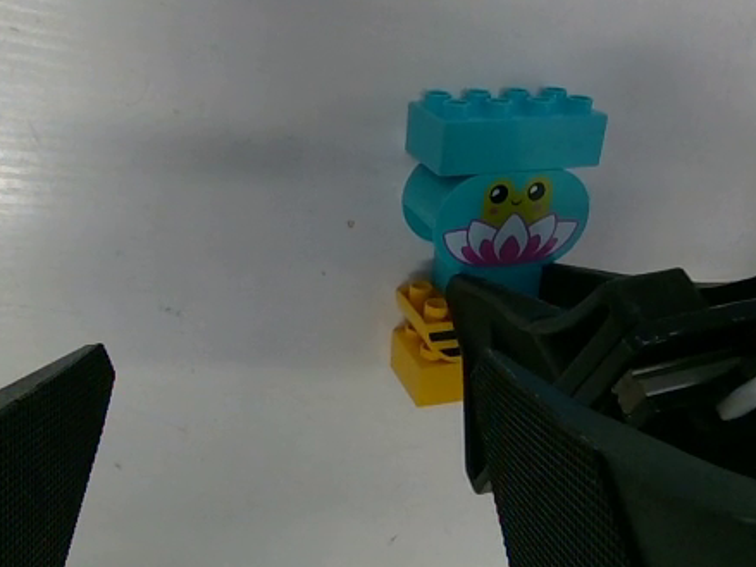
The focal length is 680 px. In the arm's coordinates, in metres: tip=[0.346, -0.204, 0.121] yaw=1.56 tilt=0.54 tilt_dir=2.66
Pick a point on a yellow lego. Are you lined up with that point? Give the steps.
Yellow lego: pixel (427, 367)
Spot straight below the gripper: (225, 211)
Gap right in the image ≈ 0.073 m
Gap up in the image ≈ -0.060 m
Image right, in the arm's axes = (cos(yaw), sin(yaw)) = (cos(1.56), sin(1.56)) = (0.011, 1.000)
Image up, in the arm's axes = (-sin(yaw), cos(yaw)) = (-1.000, 0.011)
Move = gap right · image right + gap up · image up = 0.073 · (0.011, 1.000) + (-0.060) · (-1.000, 0.011) = (0.061, 0.072) m
Target = tip + move = (0.346, -0.204) + (0.061, 0.072) = (0.407, -0.132) m
Distance to move = √(0.061² + 0.072²) = 0.094 m
Lined up (within 0.02 m)? 0.094 ≥ 0.02, so no
